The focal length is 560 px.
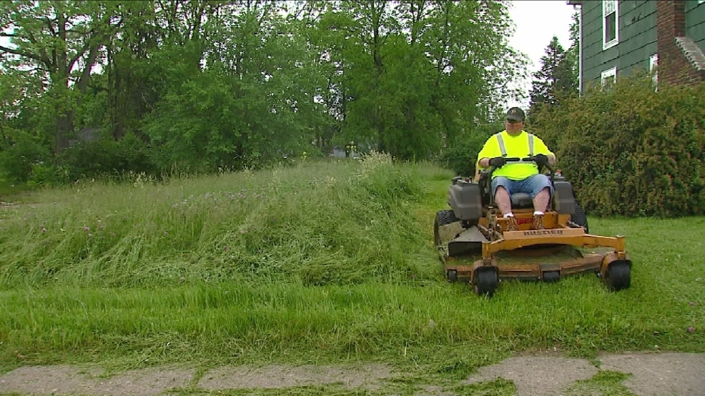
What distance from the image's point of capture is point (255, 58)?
21.9 m

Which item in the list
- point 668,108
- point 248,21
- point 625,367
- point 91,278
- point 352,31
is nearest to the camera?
point 625,367

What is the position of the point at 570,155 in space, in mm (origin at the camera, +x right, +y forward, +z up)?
(3781, 9766, 739)

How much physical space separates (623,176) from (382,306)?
232 inches

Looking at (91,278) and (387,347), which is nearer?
(387,347)

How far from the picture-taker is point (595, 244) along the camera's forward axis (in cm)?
491

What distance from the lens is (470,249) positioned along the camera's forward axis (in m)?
5.51

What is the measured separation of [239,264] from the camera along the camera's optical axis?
19.8ft

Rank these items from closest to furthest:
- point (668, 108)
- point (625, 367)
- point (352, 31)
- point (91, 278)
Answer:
point (625, 367), point (91, 278), point (668, 108), point (352, 31)

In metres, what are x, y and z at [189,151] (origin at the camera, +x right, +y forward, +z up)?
(-6.16, 21.30, 1.75)

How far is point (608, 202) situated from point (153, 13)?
22.7m

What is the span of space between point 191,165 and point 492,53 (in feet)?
57.7

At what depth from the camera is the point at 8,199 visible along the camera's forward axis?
18.0m

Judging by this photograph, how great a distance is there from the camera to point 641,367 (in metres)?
3.71

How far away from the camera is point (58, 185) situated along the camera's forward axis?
15609mm

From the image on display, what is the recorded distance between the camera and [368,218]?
7.51m

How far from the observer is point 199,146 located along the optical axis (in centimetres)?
2131

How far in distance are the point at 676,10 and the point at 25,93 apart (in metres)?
23.8

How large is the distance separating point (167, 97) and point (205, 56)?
7.86ft

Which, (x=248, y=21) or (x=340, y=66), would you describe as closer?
(x=248, y=21)

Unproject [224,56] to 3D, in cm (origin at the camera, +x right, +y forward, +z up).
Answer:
(-509, 2231, 563)

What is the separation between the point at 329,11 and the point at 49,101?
14064 mm
